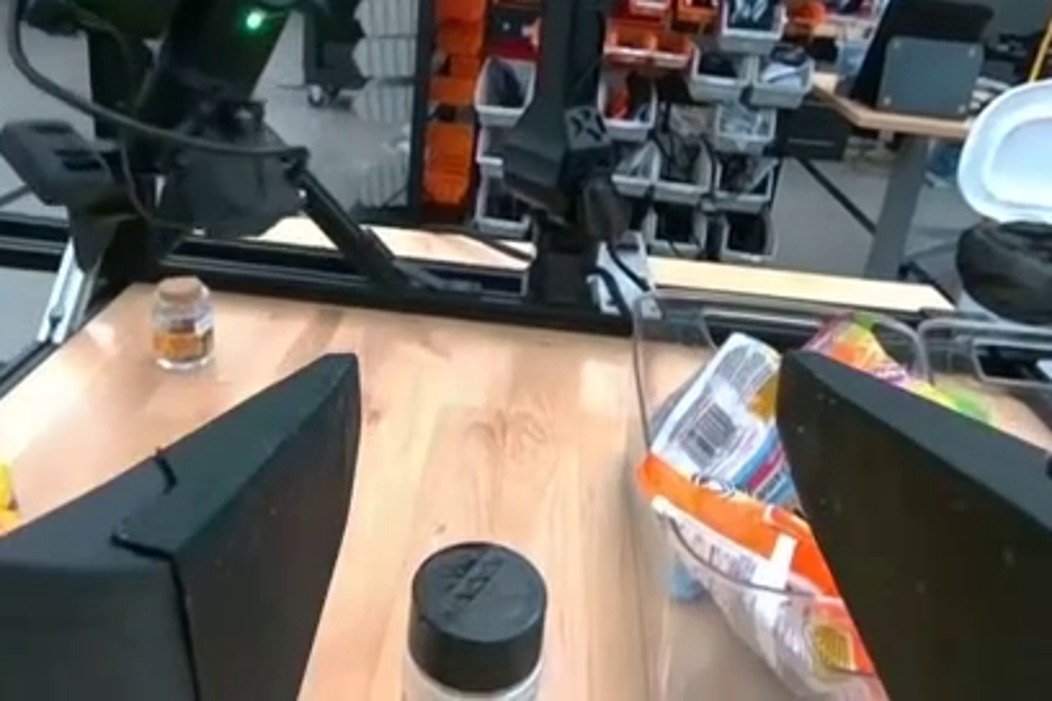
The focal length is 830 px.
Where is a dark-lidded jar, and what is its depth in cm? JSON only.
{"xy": [480, 612], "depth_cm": 26.0}
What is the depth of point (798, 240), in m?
3.209
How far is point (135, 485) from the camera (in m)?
0.068
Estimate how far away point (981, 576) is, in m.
0.068
